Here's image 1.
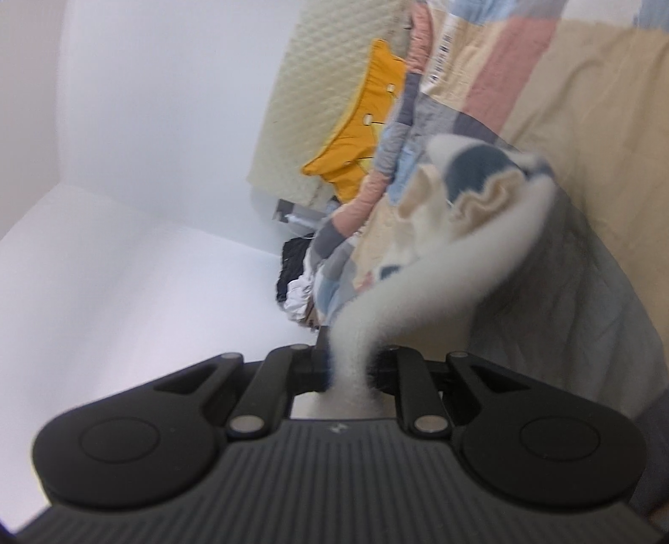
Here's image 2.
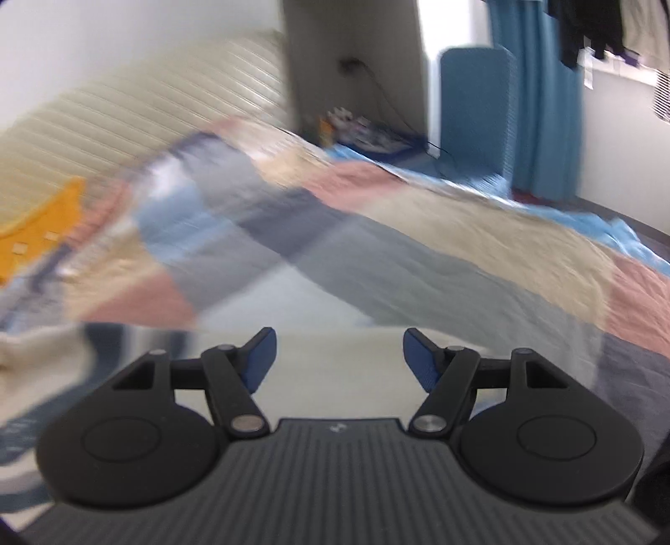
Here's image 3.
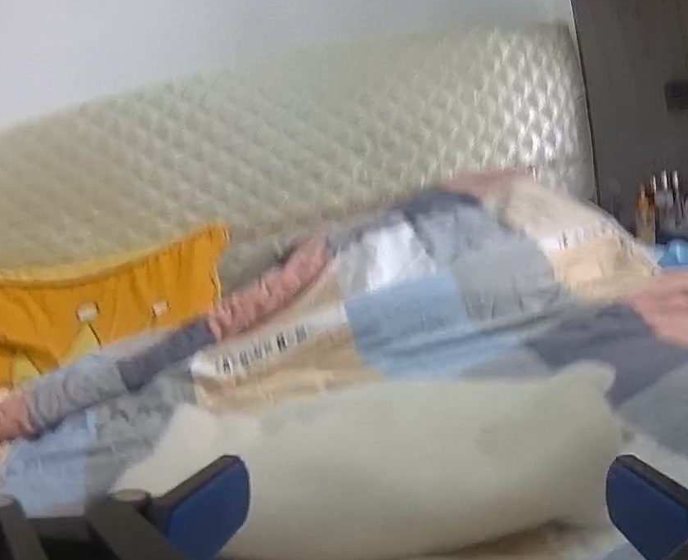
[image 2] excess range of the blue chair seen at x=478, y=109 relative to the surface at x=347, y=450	101 cm.
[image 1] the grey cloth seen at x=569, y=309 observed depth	23 cm.
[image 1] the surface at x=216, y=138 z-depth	147 cm.
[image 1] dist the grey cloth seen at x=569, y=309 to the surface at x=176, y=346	154 cm.
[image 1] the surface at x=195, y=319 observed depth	150 cm.
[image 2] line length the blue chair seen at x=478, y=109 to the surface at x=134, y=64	134 cm.
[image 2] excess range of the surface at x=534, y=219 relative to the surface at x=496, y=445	39 cm.
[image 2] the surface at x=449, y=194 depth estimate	55 cm.
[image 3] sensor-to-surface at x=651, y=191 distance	151 cm.
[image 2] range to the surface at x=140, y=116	86 cm.
